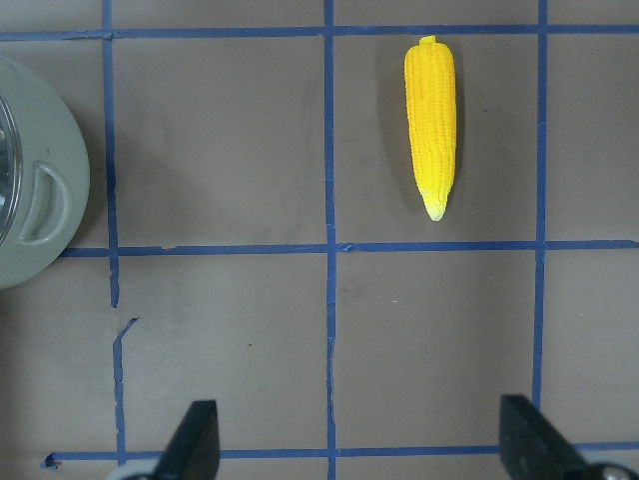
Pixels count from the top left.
In the photo, do the fingertips sit to the right or to the left of the corn?
left
Is the gripper located left or right of the lid in the camera view?
right
Down or up: in the picture, where is the lid compared with the corn?
down
With a forward move of 38 centimetres, do the fingertips end up short of where they'd be level with the lid? Return a boolean.
false
